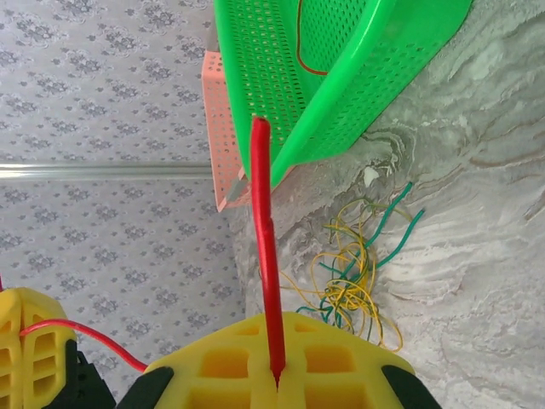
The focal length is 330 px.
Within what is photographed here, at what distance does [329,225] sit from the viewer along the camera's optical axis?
38.6cm

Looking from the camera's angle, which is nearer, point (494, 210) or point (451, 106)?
point (494, 210)

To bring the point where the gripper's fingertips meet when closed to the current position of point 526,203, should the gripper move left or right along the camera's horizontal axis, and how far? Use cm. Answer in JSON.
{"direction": "right", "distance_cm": 14.2}

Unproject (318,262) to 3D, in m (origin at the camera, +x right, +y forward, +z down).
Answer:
(0.056, 0.418, 0.073)

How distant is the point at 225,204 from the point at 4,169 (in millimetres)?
634

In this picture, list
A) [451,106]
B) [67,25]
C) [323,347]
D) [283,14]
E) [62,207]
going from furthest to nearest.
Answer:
1. [62,207]
2. [67,25]
3. [283,14]
4. [451,106]
5. [323,347]

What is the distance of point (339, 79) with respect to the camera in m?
0.186

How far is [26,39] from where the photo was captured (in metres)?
0.557

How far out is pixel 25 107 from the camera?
0.671 m

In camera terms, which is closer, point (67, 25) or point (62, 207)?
point (67, 25)

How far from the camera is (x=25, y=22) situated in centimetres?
53.5

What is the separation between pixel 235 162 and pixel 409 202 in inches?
14.91

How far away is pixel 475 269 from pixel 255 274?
0.477 meters

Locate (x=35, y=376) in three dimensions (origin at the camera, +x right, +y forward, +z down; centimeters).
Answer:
(-12.6, 17.4, 9.0)

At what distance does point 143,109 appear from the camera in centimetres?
74.1

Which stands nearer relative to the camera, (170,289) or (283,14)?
(283,14)

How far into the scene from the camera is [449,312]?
23.8 centimetres

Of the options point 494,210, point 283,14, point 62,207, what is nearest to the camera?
point 494,210

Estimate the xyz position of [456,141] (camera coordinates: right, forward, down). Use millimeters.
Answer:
(125, 227, -44)

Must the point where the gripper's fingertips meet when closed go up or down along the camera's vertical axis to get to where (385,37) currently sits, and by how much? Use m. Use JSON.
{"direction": "up", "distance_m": 0.131}

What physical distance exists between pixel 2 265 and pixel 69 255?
0.410 feet

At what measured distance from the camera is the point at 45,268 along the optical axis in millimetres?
724

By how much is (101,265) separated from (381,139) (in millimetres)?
706

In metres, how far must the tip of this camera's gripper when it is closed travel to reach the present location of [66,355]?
0.158

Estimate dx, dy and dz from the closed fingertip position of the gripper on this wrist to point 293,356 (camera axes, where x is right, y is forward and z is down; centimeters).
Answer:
(0.3, -2.5, -0.4)

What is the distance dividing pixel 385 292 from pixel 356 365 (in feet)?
0.842

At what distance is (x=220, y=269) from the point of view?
841mm
